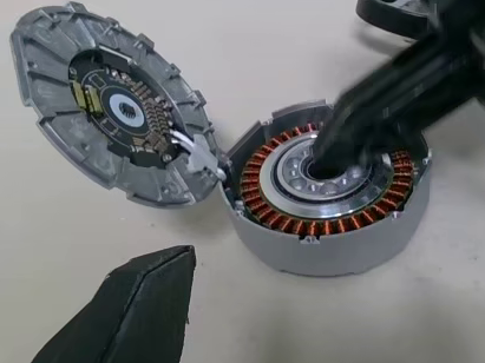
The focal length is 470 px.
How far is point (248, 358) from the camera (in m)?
0.159
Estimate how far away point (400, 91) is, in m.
0.161
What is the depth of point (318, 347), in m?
0.160
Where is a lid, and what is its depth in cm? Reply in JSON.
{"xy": [117, 107], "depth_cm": 15.3}
